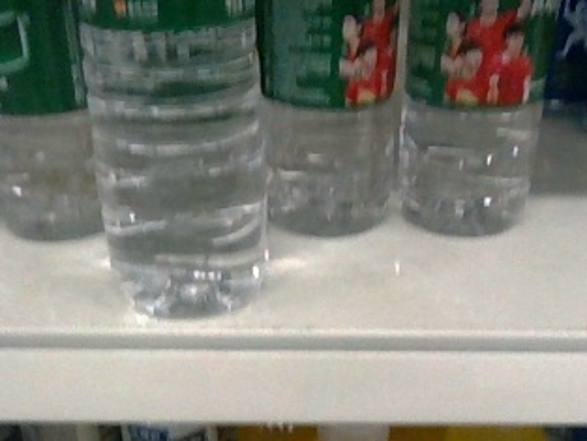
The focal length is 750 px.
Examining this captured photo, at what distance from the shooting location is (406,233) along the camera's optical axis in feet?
1.19

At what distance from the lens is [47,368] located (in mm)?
282

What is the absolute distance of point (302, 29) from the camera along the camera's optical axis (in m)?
0.32

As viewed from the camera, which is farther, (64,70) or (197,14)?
(64,70)

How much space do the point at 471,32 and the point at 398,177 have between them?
0.08 m

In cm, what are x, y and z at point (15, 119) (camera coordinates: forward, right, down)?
(32.7, -11.7, -4.2)

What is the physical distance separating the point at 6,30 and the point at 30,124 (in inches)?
1.52

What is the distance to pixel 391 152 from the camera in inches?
14.00

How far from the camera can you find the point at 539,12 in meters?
0.32

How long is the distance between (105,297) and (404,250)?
0.14 meters

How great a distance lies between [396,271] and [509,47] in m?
0.10

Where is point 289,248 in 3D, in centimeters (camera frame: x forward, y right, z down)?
(35.0, -0.2, 1.4)

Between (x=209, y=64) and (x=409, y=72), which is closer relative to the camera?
(x=209, y=64)

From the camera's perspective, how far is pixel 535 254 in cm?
34.3

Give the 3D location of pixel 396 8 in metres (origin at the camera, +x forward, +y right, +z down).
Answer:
(0.325, 0.043, -0.087)

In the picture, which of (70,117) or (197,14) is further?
(70,117)

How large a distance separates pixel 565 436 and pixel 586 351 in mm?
427

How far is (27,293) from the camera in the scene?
314 millimetres

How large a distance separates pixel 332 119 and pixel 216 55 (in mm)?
90

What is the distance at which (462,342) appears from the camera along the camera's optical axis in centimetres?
28.2

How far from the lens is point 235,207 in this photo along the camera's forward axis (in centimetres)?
28.6
